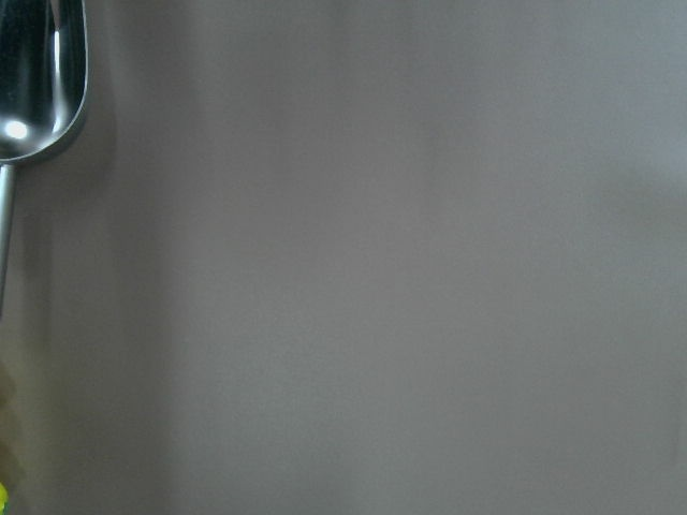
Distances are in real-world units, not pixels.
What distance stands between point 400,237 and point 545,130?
0.422 ft

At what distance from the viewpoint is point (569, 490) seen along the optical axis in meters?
0.396

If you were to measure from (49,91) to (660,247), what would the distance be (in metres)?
0.435

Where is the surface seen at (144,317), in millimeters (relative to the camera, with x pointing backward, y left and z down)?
(-351, 142, 43)

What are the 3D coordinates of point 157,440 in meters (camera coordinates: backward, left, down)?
(-0.364, 0.138, 0.136)

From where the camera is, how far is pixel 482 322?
0.371 m

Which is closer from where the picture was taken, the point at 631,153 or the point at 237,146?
the point at 237,146

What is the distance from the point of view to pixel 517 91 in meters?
0.349

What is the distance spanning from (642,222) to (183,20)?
35.6cm

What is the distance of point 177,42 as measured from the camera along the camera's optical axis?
1.075 feet

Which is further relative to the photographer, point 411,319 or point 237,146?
point 411,319

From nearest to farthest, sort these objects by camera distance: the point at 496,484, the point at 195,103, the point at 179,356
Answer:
the point at 195,103 < the point at 179,356 < the point at 496,484

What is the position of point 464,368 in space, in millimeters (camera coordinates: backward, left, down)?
(-375, -90, 85)

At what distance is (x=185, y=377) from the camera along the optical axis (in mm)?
359

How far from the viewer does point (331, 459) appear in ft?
1.235

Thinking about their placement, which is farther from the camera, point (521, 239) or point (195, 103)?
point (521, 239)

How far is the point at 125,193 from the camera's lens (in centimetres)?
33.8

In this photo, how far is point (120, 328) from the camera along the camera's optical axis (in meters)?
0.351

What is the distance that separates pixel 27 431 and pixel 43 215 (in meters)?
0.158

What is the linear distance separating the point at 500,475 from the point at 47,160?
403mm

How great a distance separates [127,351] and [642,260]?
385 mm

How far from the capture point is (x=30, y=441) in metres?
0.357

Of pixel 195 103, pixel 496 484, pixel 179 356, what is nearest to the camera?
pixel 195 103
